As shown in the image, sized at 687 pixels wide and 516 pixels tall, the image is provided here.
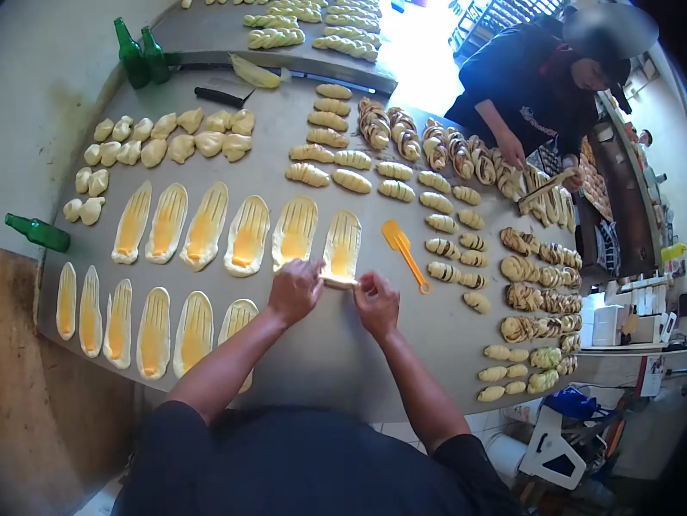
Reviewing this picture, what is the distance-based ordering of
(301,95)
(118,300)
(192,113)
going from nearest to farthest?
(118,300) < (192,113) < (301,95)

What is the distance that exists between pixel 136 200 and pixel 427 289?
745mm

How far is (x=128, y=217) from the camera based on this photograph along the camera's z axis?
0.464m

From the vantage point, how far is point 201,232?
0.507 meters

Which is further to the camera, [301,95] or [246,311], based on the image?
[301,95]

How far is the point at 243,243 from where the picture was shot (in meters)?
0.522

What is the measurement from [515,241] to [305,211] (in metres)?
0.625

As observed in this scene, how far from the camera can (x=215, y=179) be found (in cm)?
54.1

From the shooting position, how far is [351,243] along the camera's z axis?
58.7cm

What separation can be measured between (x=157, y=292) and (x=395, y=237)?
0.548 m

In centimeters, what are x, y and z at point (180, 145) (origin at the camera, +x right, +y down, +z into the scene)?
(-39.5, -28.3, 51.5)

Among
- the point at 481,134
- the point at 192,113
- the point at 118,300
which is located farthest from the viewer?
the point at 481,134

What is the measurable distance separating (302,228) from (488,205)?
1.952ft

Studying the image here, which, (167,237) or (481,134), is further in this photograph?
(481,134)

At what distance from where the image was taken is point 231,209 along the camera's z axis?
0.535 metres

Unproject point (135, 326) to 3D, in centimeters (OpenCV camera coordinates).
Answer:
(-45.0, 15.1, 43.0)

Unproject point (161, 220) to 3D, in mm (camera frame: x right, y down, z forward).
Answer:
(-406, -87, 486)

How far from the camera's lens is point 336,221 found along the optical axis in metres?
0.587

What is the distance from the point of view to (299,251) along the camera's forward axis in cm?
55.2

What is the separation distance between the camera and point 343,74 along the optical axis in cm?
68.0

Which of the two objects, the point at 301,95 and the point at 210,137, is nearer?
the point at 210,137

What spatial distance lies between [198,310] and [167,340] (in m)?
0.103

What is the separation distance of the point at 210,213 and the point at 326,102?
42.5 cm
